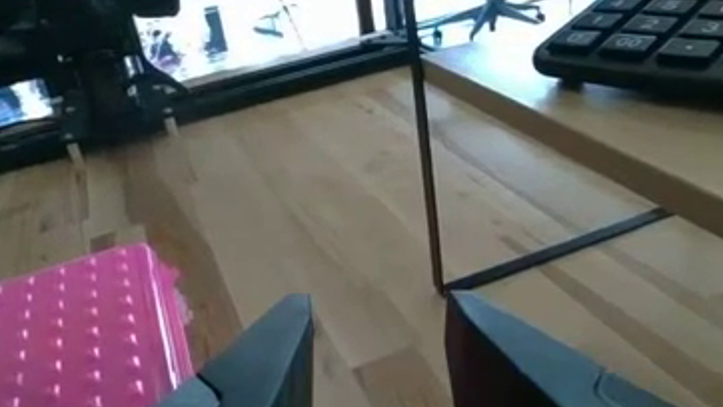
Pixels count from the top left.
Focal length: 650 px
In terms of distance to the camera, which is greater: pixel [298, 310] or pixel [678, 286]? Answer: Pixel [678, 286].
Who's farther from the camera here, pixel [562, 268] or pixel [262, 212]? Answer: It would be pixel [262, 212].
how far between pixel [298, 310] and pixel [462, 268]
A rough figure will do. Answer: Around 0.33 m.
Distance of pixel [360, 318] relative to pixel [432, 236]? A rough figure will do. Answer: The distance is about 0.06 m.
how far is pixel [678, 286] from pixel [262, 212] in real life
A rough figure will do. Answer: They're about 0.30 m apart.
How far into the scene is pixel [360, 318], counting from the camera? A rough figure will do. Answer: That's 0.38 m.
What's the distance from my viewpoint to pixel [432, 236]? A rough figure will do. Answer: It's 0.37 m away.
